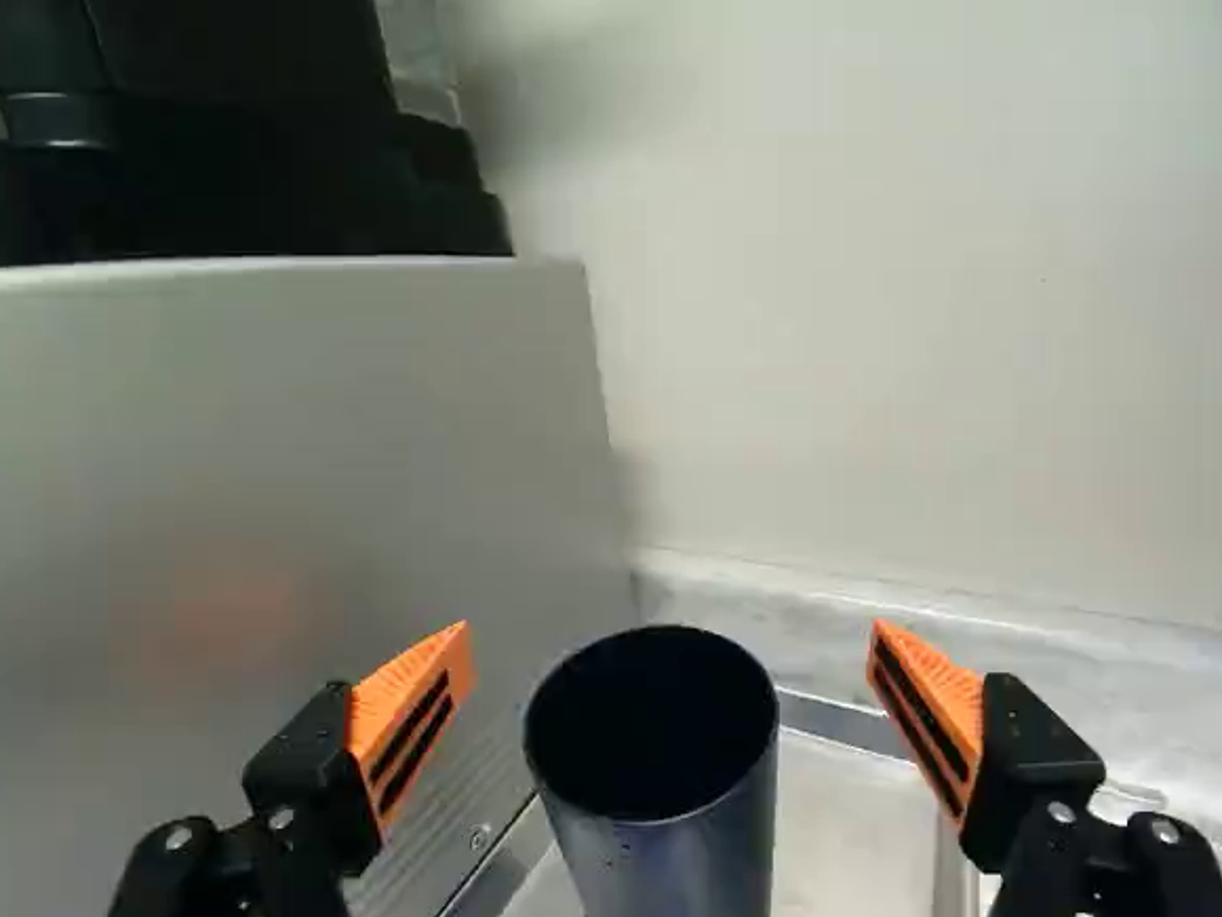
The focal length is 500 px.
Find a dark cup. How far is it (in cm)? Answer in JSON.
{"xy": [654, 726], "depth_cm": 22.7}
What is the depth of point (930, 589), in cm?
34.9
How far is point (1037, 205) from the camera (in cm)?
24.9
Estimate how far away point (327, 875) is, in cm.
9.2
